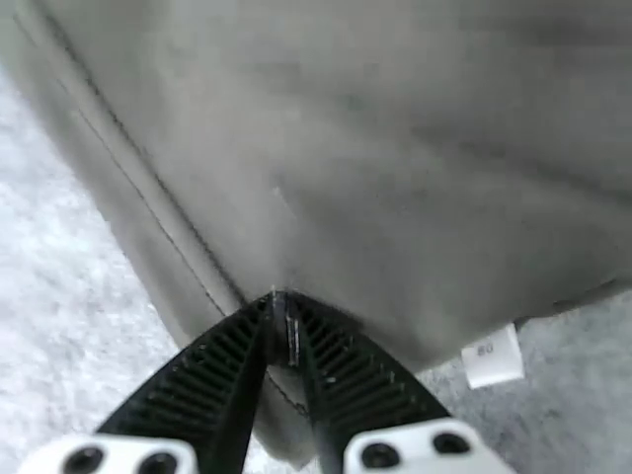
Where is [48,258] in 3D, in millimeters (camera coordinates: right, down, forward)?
(-80, 8, 141)

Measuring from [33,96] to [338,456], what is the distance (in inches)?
4.98

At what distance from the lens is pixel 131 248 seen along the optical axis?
14.2 cm

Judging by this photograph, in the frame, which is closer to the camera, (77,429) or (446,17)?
(446,17)

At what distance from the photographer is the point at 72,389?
151 mm

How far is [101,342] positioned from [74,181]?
0.052 meters

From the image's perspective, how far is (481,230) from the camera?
0.138 metres

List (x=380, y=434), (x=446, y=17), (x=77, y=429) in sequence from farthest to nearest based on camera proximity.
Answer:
(x=77, y=429), (x=446, y=17), (x=380, y=434)

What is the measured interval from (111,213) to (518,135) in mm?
125

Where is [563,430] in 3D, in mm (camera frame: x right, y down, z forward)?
(82, 63, 142)

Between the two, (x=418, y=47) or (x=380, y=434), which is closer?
(x=380, y=434)

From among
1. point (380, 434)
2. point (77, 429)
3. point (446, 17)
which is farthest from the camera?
point (77, 429)

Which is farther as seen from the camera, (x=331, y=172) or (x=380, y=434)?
(x=331, y=172)

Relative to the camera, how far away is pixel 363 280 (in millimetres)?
144

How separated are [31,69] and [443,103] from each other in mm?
120

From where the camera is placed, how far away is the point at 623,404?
143 millimetres

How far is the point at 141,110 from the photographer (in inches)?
5.30

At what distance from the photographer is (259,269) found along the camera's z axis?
0.148 m

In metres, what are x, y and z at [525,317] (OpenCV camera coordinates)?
(0.068, 0.026, 0.139)

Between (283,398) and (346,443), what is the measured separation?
0.072 meters

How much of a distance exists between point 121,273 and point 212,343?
0.046 metres

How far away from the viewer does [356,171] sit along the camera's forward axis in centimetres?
13.9

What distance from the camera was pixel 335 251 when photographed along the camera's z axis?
14.4 cm
